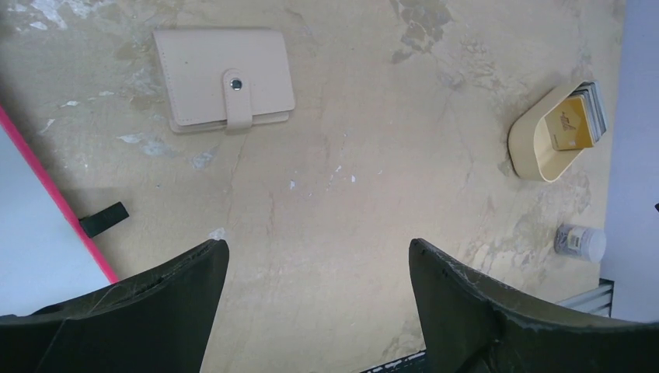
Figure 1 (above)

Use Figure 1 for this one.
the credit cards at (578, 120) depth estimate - 0.495m
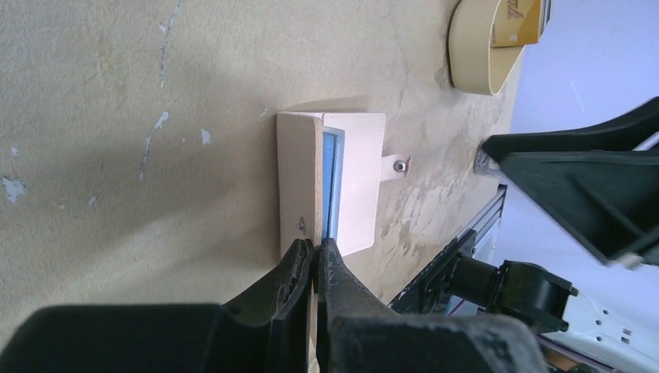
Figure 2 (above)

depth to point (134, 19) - 0.124m
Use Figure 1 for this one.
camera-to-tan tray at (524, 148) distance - 0.468m
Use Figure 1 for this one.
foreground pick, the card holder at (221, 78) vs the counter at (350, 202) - the card holder
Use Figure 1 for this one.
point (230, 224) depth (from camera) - 0.302m
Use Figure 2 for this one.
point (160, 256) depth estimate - 0.156m
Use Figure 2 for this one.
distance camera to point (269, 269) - 0.215m
